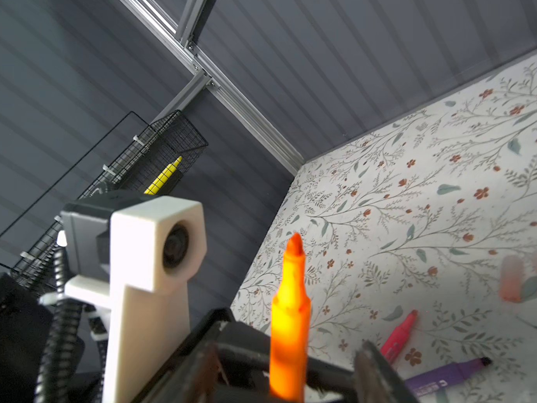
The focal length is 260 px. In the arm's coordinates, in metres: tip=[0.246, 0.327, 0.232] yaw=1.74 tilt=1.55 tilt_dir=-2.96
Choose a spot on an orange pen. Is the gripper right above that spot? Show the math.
Orange pen: at (291, 302)
Where the gripper would land: (291, 361)
Error right in the image ≈ 0.014 m
Error up in the image ≈ 0.007 m
Image right, in the arm's axes = (cos(yaw), sin(yaw)) = (cos(1.74), sin(1.74)) = (-0.168, 0.986)
Image up, in the arm's axes = (-sin(yaw), cos(yaw)) = (-0.986, -0.168)
Move = error right · image right + error up · image up = 0.014 · (-0.168, 0.986) + 0.007 · (-0.986, -0.168) = (-0.009, 0.013) m
Goal = tip + move = (0.246, 0.327) + (-0.009, 0.013) = (0.237, 0.340) m
Distance to move = √((-0.009)² + 0.013²) = 0.016 m
Lined up (within 0.02 m)? 0.016 < 0.02, so yes
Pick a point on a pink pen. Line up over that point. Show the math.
Pink pen: at (395, 343)
Where the gripper would land: (291, 361)
Error right in the image ≈ -0.026 m (measured parallel to the ground, though from here the point appears right of the landing spot)
Error up in the image ≈ 0.121 m
Image right, in the arm's axes = (cos(yaw), sin(yaw)) = (cos(1.74), sin(1.74)) = (-0.168, 0.986)
Image up, in the arm's axes = (-sin(yaw), cos(yaw)) = (-0.986, -0.168)
Move = error right · image right + error up · image up = -0.026 · (-0.168, 0.986) + 0.121 · (-0.986, -0.168) = (-0.115, -0.046) m
Goal = tip + move = (0.246, 0.327) + (-0.115, -0.046) = (0.131, 0.281) m
Distance to move = √((-0.115)² + (-0.046)²) = 0.124 m
Lined up already (within 0.02 m)? 0.124 ≥ 0.02, so no
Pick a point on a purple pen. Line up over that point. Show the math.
Purple pen: at (452, 373)
Where the gripper would land: (291, 361)
Error right in the image ≈ 0.012 m
Error up in the image ≈ 0.074 m (measured parallel to the ground, though from here the point appears below the landing spot)
Image right, in the arm's axes = (cos(yaw), sin(yaw)) = (cos(1.74), sin(1.74)) = (-0.168, 0.986)
Image up, in the arm's axes = (-sin(yaw), cos(yaw)) = (-0.986, -0.168)
Move = error right · image right + error up · image up = 0.012 · (-0.168, 0.986) + 0.074 · (-0.986, -0.168) = (-0.075, -0.001) m
Goal = tip + move = (0.246, 0.327) + (-0.075, -0.001) = (0.171, 0.326) m
Distance to move = √((-0.075)² + (-0.001)²) = 0.075 m
Lined up already (within 0.02 m)? 0.075 ≥ 0.02, so no
